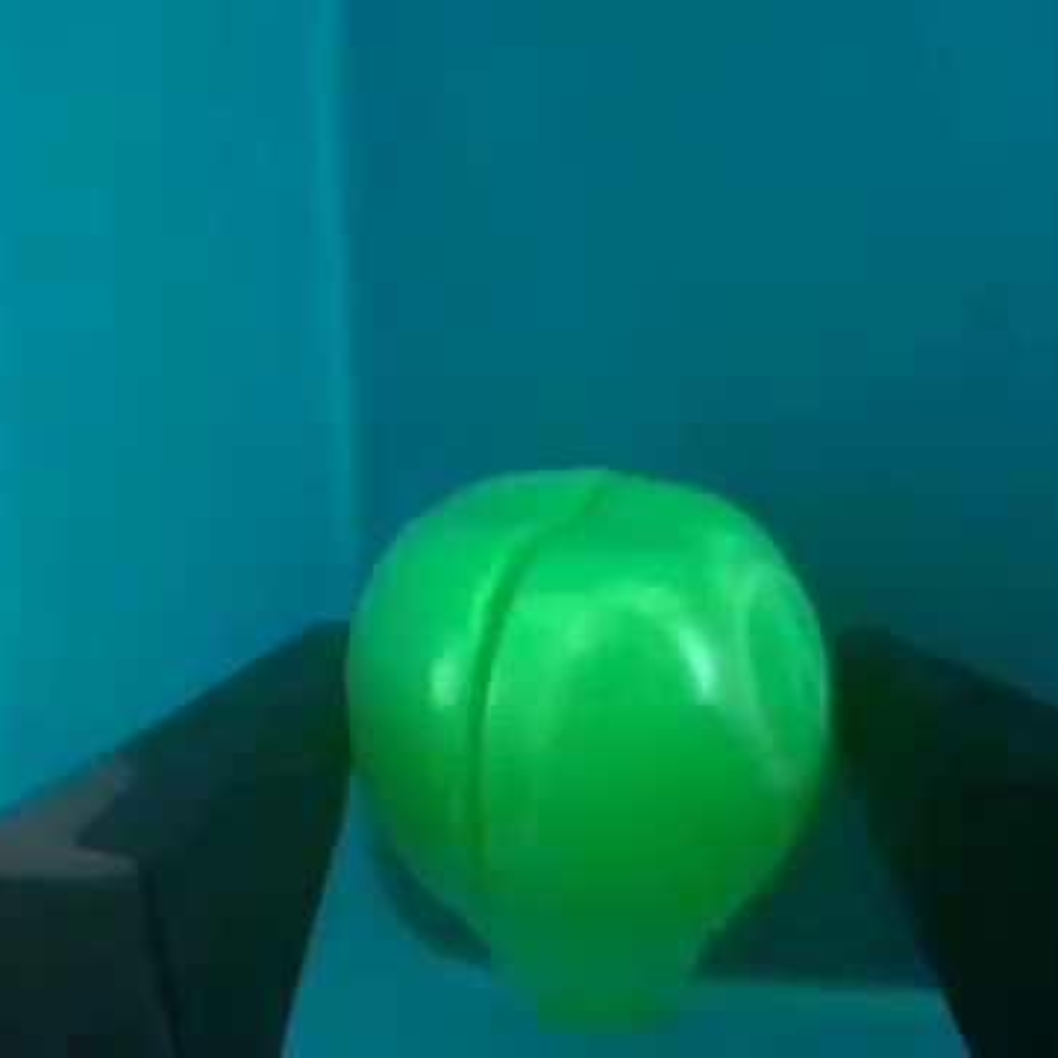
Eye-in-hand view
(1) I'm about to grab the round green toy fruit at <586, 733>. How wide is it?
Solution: About 4.8 centimeters.
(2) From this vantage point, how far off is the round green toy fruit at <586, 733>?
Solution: About 8.4 centimeters.
